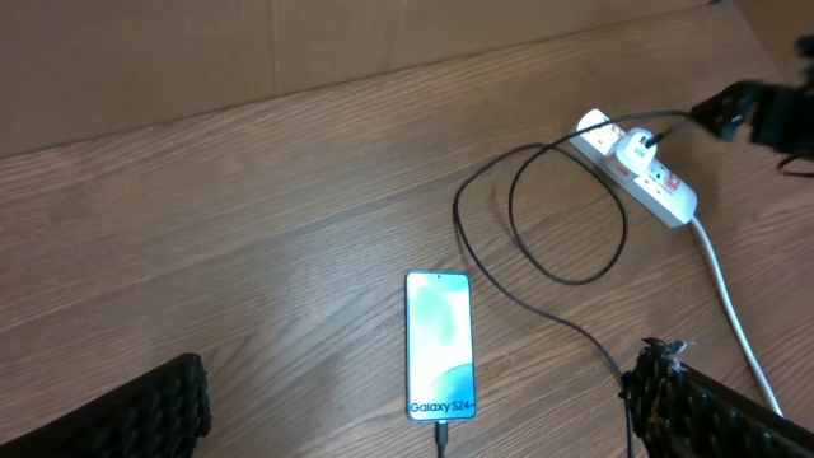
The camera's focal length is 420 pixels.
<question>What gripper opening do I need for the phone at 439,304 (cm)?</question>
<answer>I'd say 7.4 cm.</answer>
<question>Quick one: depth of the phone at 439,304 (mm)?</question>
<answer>Somewhere near 469 mm.</answer>
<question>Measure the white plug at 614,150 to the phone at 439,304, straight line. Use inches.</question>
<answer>12.4 in</answer>
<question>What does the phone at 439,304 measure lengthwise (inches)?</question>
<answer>About 6.1 in.</answer>
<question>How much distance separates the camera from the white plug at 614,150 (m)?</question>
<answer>0.548 m.</answer>
